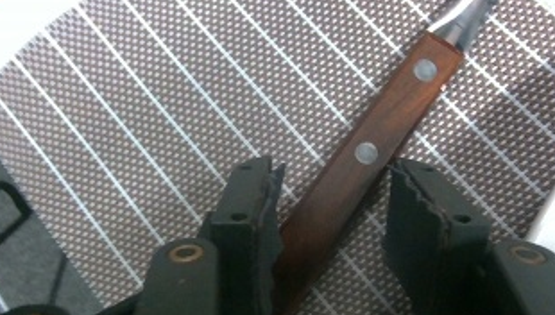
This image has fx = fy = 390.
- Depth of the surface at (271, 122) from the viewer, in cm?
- Approximately 11.4 cm.
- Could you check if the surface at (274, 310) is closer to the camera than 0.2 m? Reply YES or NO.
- YES.
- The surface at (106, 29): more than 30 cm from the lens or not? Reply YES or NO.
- NO.
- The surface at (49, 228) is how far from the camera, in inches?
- It's roughly 4.7 in from the lens.
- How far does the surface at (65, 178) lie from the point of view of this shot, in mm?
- 122 mm from the camera.
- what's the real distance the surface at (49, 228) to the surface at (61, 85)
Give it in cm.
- 4.5 cm
